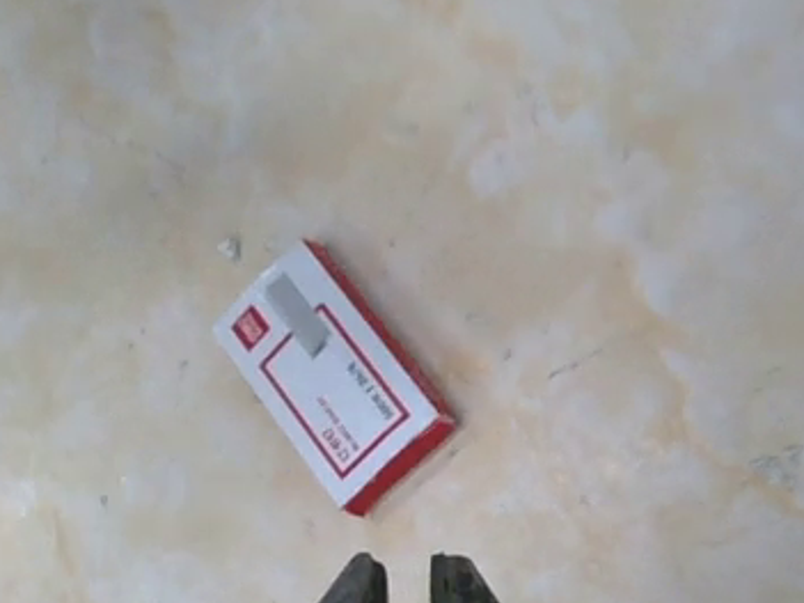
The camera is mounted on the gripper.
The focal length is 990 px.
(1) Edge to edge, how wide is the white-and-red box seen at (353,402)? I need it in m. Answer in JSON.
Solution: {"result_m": 0.041}
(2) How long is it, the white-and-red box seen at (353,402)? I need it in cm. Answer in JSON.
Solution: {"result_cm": 7.0}
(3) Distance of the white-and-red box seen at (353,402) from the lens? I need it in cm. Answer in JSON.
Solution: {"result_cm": 27.1}
